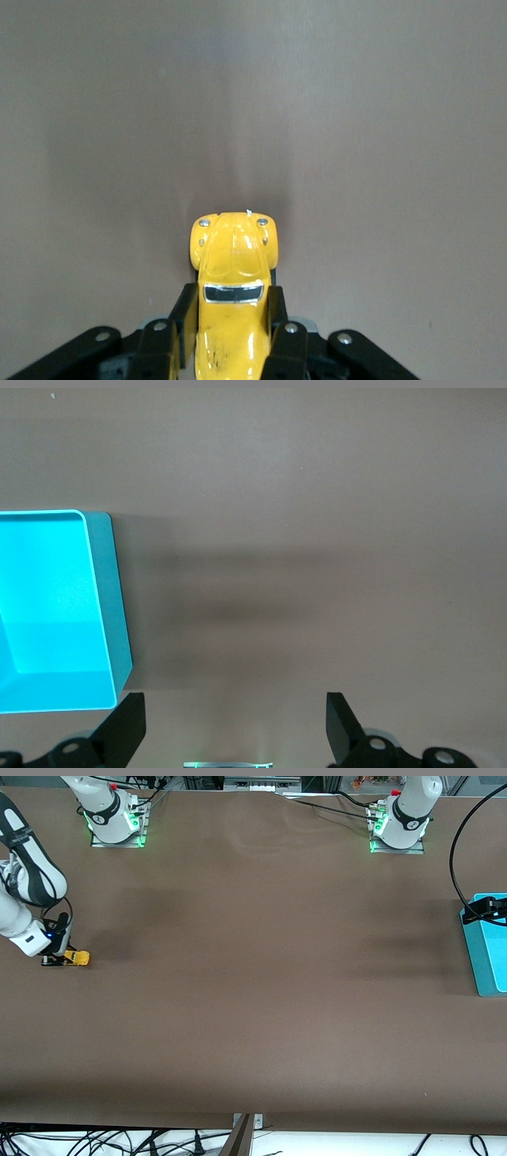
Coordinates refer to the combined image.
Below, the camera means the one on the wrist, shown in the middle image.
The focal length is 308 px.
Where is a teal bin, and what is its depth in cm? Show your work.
Pixel: (111, 609)
Edge pixels: (66, 510), (66, 710)
Size in the image = 710 − 510 = 200 px
Physical size ≈ 33.4 cm
Distance = focal length × physical size / size in the image = 308 × 33.4 / 200 = 51.4 cm
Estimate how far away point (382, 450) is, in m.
0.493
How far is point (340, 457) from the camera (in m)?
0.494
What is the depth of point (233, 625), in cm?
57.5
